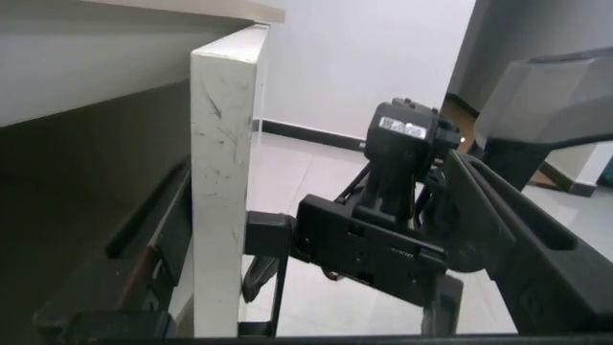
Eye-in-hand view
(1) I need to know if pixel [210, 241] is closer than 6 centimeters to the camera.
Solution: no
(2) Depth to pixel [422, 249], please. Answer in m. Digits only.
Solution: 0.17
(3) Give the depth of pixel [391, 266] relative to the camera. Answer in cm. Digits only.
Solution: 18
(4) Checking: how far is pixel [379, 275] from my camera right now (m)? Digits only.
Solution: 0.19
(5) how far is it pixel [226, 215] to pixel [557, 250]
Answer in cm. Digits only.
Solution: 9
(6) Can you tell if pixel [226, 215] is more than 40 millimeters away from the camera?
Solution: yes
